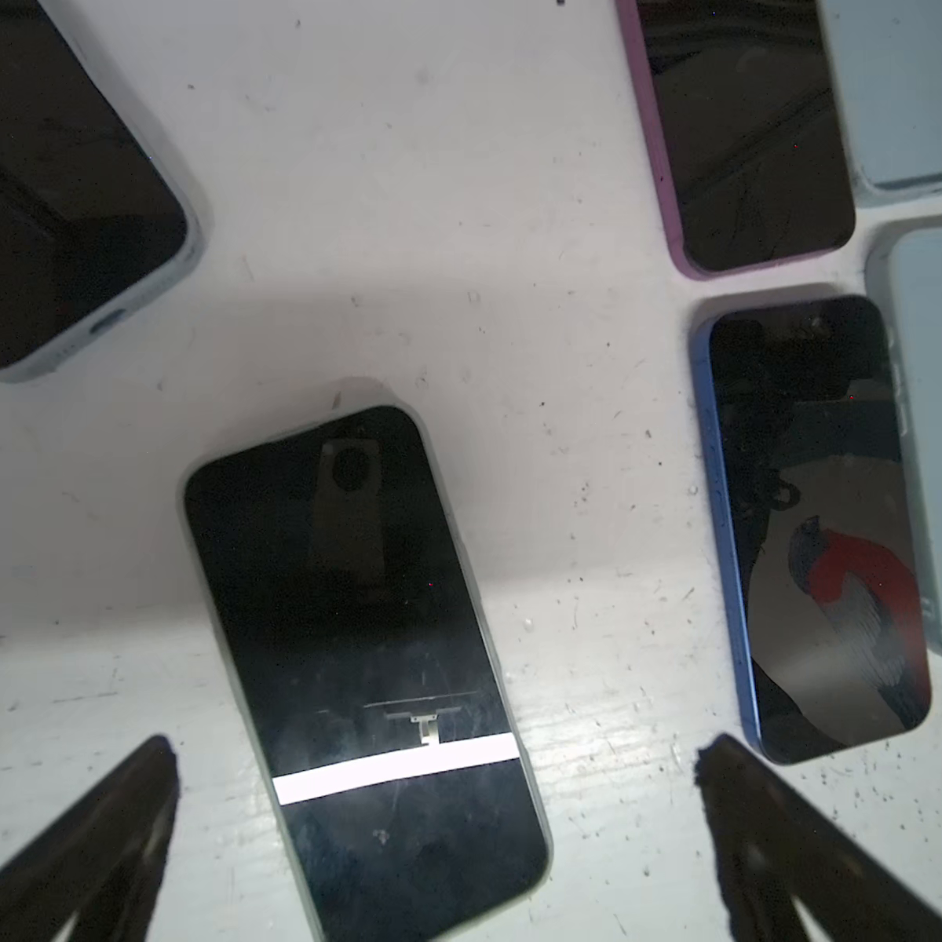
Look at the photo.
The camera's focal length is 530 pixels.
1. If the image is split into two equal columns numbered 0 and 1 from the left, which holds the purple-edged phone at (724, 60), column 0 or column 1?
column 1
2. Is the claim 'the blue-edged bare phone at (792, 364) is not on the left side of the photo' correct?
yes
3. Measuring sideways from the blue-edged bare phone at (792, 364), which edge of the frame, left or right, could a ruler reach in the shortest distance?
right
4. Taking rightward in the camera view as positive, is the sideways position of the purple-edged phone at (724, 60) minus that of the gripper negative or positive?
positive
